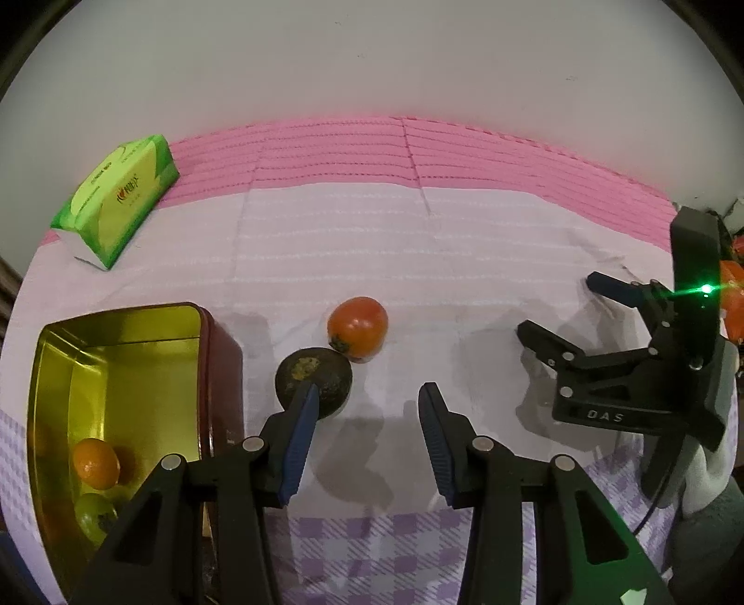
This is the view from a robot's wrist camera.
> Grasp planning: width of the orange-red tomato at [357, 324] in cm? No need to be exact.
Approx. 3 cm.
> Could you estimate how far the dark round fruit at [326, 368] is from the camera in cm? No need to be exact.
Approx. 14 cm.
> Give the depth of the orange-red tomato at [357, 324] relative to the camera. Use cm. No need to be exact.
Approx. 15 cm.
